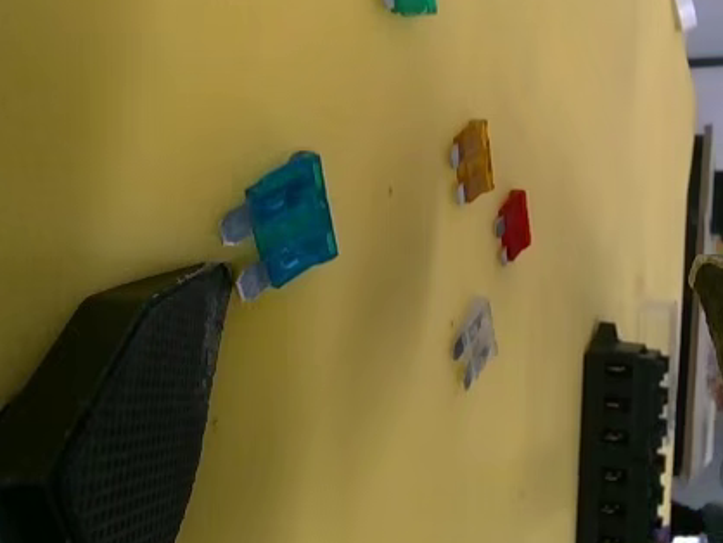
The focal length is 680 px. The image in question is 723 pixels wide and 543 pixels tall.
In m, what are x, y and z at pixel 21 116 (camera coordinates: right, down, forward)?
(-0.036, -0.016, 0.071)

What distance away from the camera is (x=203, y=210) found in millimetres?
94

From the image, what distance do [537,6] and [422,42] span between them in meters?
0.093

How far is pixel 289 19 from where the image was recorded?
4.22 inches

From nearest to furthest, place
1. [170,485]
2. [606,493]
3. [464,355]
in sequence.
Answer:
[170,485], [464,355], [606,493]

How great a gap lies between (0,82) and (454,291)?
12.0 cm

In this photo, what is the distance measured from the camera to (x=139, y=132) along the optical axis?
0.277ft

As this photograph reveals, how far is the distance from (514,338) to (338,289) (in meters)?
0.107

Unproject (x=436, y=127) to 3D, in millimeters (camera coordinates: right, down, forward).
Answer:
(17, -34, 158)

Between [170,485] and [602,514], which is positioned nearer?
[170,485]

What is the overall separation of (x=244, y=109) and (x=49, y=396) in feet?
0.172

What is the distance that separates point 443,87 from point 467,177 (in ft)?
0.077

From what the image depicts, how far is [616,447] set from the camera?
29.9 centimetres

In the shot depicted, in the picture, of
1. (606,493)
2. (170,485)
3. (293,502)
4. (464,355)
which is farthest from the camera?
(606,493)

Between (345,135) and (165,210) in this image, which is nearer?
(165,210)

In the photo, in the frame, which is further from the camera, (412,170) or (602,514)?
(602,514)

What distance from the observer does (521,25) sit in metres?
0.207

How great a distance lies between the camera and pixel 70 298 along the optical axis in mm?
78

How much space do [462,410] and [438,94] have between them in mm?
82

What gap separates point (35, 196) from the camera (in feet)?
0.241

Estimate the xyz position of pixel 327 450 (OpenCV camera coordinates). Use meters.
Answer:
(-0.006, 0.032, 0.124)

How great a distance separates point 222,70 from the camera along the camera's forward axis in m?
0.095

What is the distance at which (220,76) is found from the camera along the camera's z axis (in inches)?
3.75
